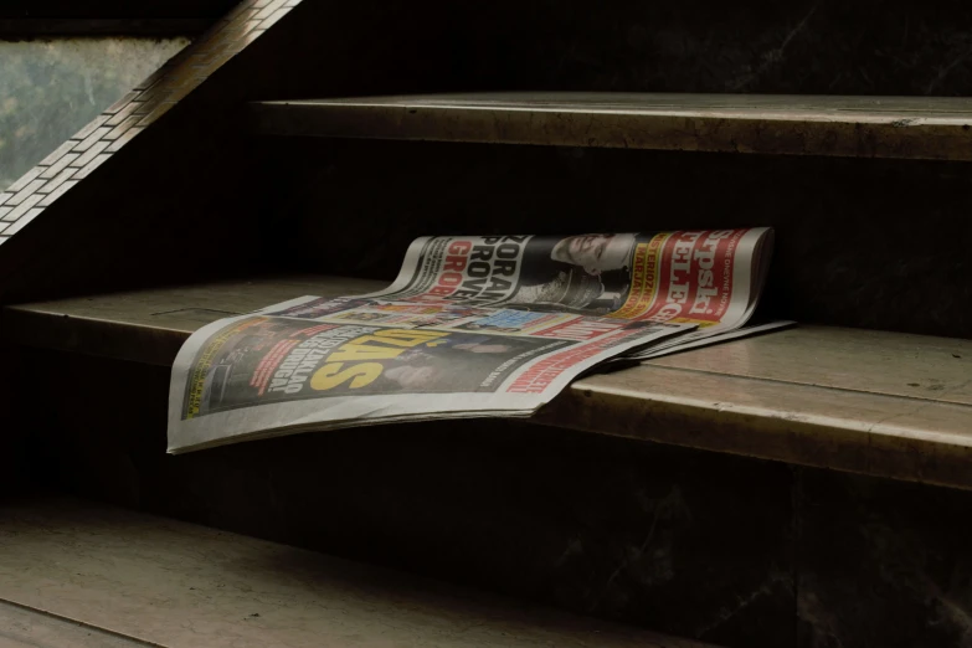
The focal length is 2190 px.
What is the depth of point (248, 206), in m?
2.026
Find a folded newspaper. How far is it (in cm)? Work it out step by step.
Position in the image: (462, 333)
Endpoints: (169, 397), (765, 263)
Size in the image = √((765 - 169)² + (397 - 263)²) = 611 px
Actual size ≈ 46.0 cm
Distance = focal length × actual size / size in the image = 2190 × 46.0 / 611 = 164.9 cm
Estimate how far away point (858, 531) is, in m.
1.497
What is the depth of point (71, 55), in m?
2.096
